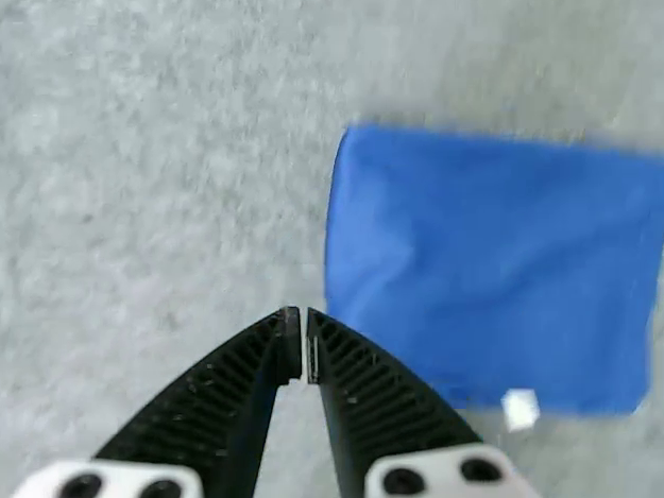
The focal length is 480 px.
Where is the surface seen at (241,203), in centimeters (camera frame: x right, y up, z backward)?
(-4.9, 2.5, -25.9)

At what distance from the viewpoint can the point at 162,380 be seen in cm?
26.5

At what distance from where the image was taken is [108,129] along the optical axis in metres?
0.251

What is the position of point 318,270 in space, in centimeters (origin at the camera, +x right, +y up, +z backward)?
(-0.8, -1.2, -26.6)

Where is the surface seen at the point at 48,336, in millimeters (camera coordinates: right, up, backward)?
(-153, -47, -258)

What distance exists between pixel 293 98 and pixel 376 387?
0.196 m

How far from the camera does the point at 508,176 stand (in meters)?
0.248

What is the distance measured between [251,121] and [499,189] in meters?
0.134

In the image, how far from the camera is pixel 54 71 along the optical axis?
0.246 meters

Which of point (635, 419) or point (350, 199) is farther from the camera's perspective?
point (635, 419)

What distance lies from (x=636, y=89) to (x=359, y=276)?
7.36 inches

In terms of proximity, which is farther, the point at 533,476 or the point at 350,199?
the point at 533,476

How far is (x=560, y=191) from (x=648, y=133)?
0.233 feet

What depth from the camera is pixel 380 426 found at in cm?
8.7

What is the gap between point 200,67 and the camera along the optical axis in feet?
0.830

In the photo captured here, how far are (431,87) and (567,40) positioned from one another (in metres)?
0.078

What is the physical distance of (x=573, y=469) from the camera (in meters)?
0.288

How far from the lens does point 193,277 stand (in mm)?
261

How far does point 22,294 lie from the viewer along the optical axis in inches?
10.01

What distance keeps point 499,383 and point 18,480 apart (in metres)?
0.269
